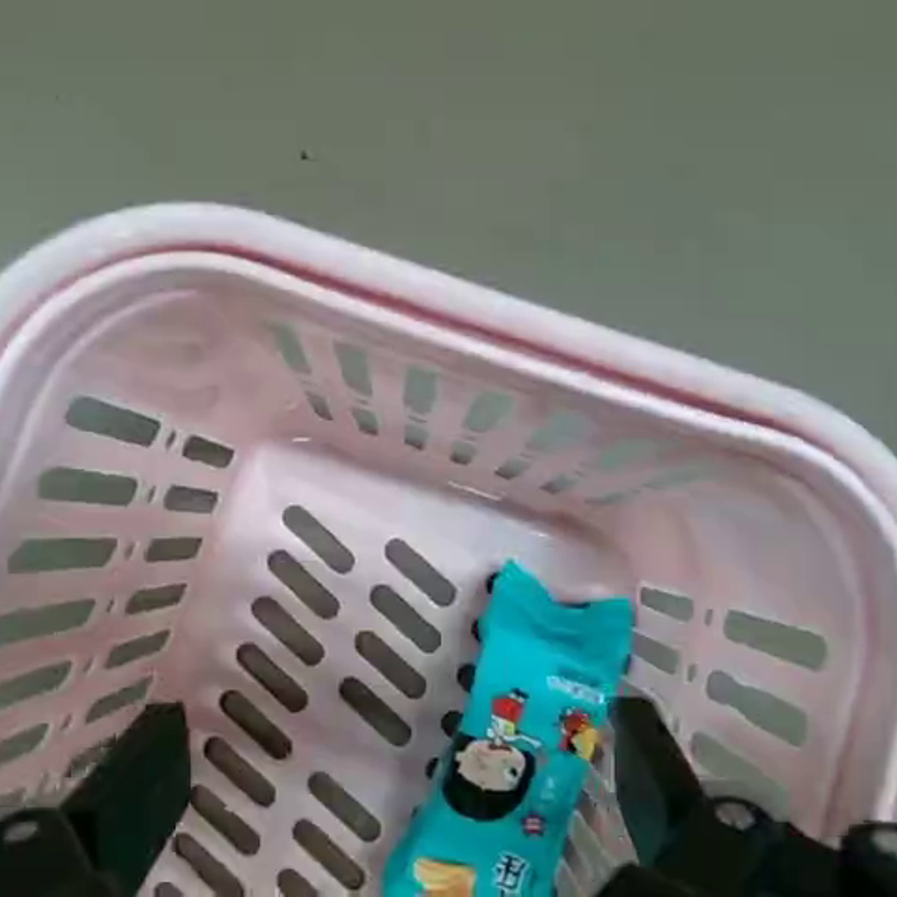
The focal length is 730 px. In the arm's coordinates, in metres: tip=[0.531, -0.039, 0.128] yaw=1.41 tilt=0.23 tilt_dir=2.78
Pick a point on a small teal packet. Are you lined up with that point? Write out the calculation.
Small teal packet: pixel (484, 836)
Where the gripper would land: (411, 630)
Error right in the picture ≈ 0.024 m
Error up in the picture ≈ -0.065 m
Picture right, in the arm's axes = (cos(yaw), sin(yaw)) = (cos(1.41), sin(1.41)) = (0.160, 0.987)
Picture up, in the arm's axes = (-sin(yaw), cos(yaw)) = (-0.987, 0.160)
Move = error right · picture right + error up · picture up = 0.024 · (0.160, 0.987) + (-0.065) · (-0.987, 0.160) = (0.068, 0.013) m
Target = tip + move = (0.531, -0.039) + (0.068, 0.013) = (0.599, -0.026) m
Length of the move = √(0.068² + 0.013²) = 0.069 m
Lined up (within 0.02 m)? 0.069 ≥ 0.02, so no
